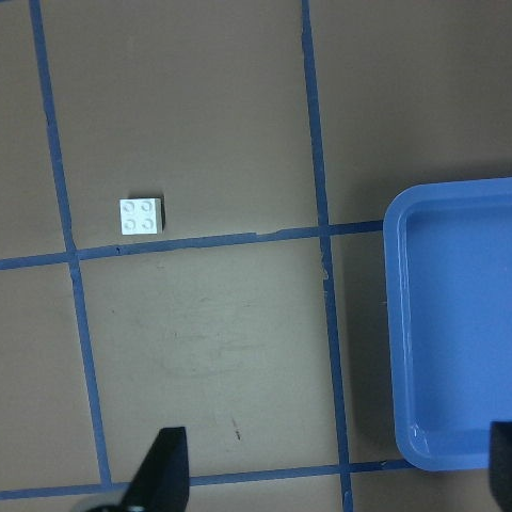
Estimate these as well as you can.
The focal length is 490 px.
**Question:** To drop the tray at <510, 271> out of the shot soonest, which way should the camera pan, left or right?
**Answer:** Left.

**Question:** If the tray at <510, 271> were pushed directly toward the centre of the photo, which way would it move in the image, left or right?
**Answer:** Left.

